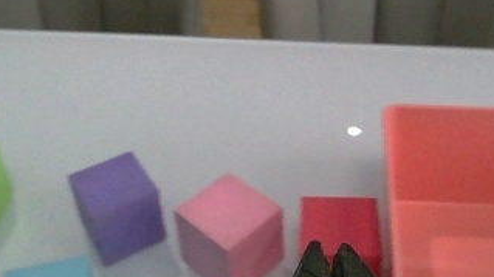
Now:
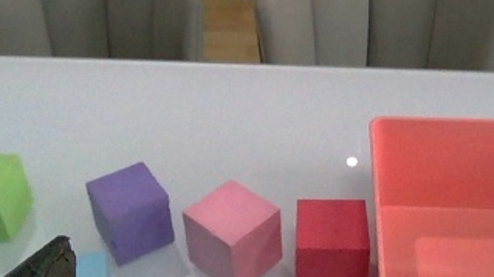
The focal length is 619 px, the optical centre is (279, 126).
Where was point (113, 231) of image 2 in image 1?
[98, 230]
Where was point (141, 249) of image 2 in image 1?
[130, 248]
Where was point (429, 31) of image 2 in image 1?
[442, 4]
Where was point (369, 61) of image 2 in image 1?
[376, 34]
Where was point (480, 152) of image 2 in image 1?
out of view
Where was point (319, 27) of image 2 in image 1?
out of view
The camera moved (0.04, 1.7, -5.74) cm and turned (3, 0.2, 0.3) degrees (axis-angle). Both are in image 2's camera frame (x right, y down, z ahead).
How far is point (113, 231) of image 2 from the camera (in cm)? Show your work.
Same point in image 1: (98, 230)
Lens distortion: small
With the camera's turn undone = (98, 230) rotated by (-3, -0.2, -0.3) degrees = (94, 265)
Disparity in y = 265 - 231 = 34 px
Pixels from centre = 265 - 126 = 139 px
Depth = (focal length * move down - pixels from centre * move ahead) / disparity = (619 * 1.7 - 139 * (-5.74)) / 34 = (1052.3 - (-797.86)) / 34 = 1850.16 / 34 = 54.4 cm
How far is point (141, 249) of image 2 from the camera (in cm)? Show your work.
Same point in image 1: (130, 248)
Lens distortion: small
With the camera's turn undone = (130, 248) rotated by (-3, -0.2, -0.3) degrees = (127, 283)
Disparity in y = 283 - 249 = 34 px
Pixels from centre = 283 - 126 = 157 px
Depth = (focal length * move down - pixels from centre * move ahead) / disparity = (619 * 1.7 - 157 * (-5.74)) / 34 = (1052.3 - (-901.18)) / 34 = 1953.48 / 34 = 57.5 cm
